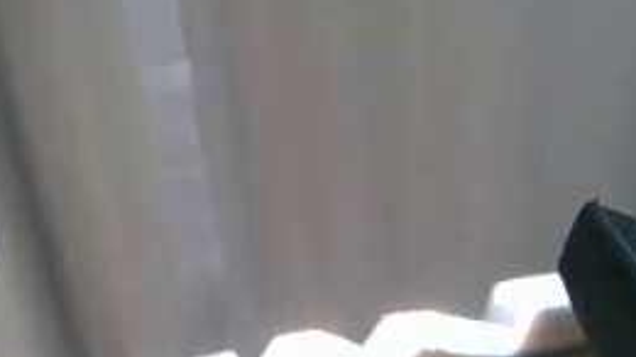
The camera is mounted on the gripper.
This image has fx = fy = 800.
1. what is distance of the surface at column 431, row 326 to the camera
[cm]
117.6 cm
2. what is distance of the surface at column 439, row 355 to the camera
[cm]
115.5 cm
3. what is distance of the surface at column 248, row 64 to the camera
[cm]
92.6 cm
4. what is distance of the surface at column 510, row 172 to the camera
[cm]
106.0 cm
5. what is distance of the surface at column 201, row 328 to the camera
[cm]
104.3 cm
